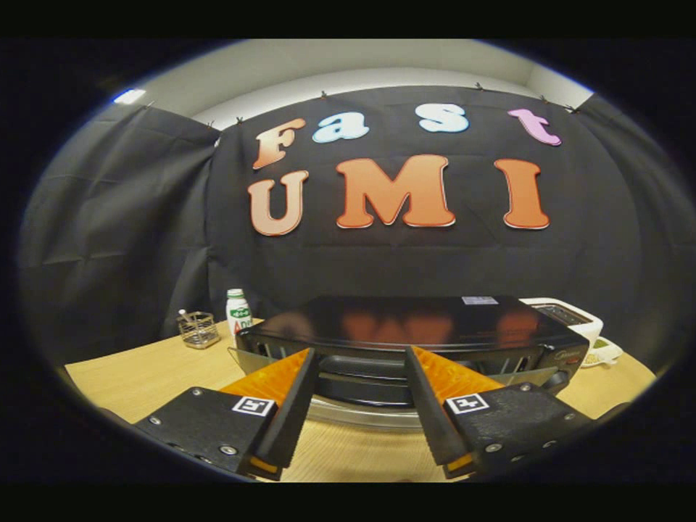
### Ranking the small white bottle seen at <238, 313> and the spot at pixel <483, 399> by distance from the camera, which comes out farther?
the small white bottle seen at <238, 313>

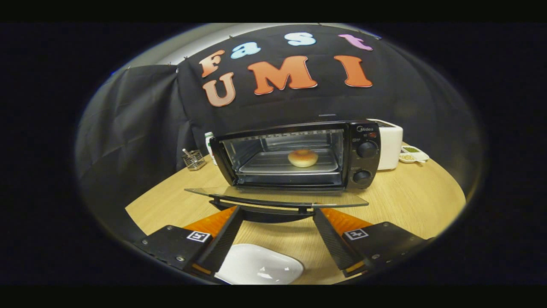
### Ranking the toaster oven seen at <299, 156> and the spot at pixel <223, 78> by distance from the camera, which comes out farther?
the spot at pixel <223, 78>

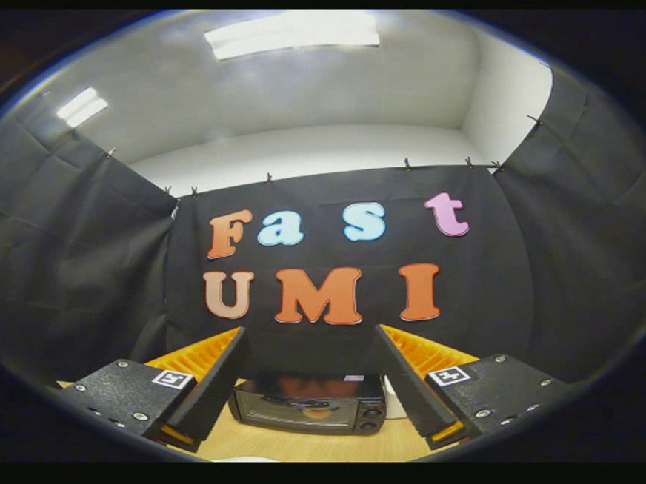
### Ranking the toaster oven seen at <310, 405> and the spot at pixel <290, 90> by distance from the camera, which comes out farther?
the spot at pixel <290, 90>

